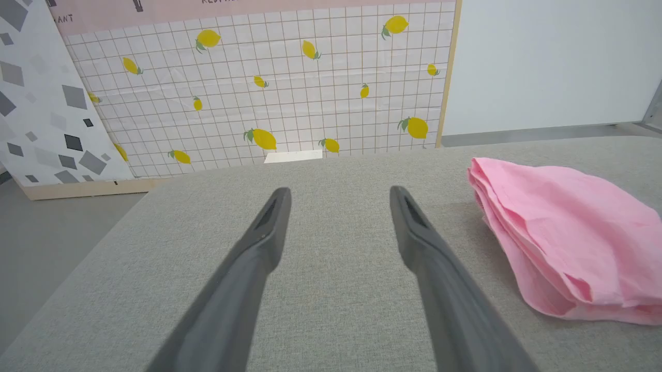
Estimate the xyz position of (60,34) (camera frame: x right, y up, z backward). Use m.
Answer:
(-0.851, 0.450, -0.744)

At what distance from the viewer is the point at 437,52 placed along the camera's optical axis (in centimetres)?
84.0

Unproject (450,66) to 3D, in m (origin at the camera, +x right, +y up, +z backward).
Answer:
(0.416, 0.382, -0.867)

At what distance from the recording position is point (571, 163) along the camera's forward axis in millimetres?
396

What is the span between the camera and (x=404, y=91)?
904 millimetres

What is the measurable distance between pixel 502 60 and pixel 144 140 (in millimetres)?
1444

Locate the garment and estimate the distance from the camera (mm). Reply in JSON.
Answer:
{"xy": [563, 228], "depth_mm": 223}

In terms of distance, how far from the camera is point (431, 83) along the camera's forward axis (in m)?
0.894

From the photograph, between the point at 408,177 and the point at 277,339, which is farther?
the point at 408,177

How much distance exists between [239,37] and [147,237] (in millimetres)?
690

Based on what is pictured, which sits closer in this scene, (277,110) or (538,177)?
(538,177)

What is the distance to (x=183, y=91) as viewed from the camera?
2.844 feet

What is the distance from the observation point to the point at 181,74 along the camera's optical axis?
0.835 meters

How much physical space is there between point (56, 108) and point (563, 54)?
6.459 feet

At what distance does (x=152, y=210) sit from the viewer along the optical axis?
388 millimetres

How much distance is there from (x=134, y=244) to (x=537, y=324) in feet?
1.469

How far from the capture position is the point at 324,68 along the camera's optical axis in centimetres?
85.0

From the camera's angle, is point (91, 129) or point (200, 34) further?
point (91, 129)

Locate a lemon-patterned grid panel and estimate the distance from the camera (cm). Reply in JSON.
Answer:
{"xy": [279, 88], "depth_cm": 87.7}
